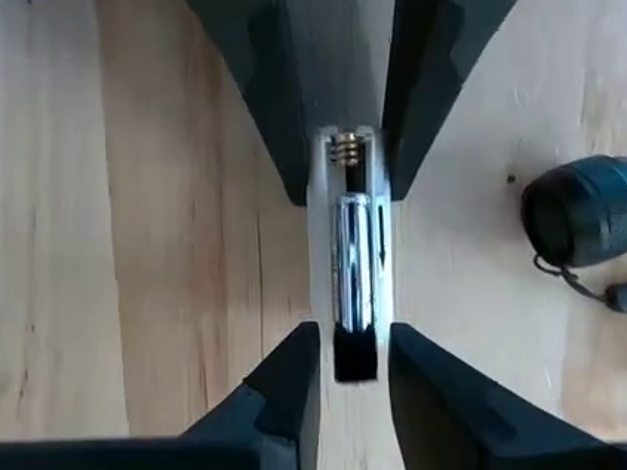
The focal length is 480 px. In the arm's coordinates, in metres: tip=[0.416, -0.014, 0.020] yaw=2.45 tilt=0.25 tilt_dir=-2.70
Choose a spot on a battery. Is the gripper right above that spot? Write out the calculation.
Battery: at (359, 277)
Spot straight below the gripper: (361, 341)
Gap right in the image ≈ -0.001 m
Gap up in the image ≈ 0.015 m
Image right, in the arm's axes = (cos(yaw), sin(yaw)) = (cos(2.45), sin(2.45)) = (-0.770, 0.638)
Image up, in the arm's axes = (-sin(yaw), cos(yaw)) = (-0.638, -0.770)
Move = gap right × image right + gap up × image up = -0.001 × (-0.770, 0.638) + 0.015 × (-0.638, -0.770) = (-0.009, -0.012) m
Goal = tip + move = (0.416, -0.014) + (-0.009, -0.012) = (0.407, -0.026) m
Distance to move = √((-0.009)² + (-0.012)²) = 0.015 m
Lined up (within 0.02 m)? 0.015 < 0.02, so yes
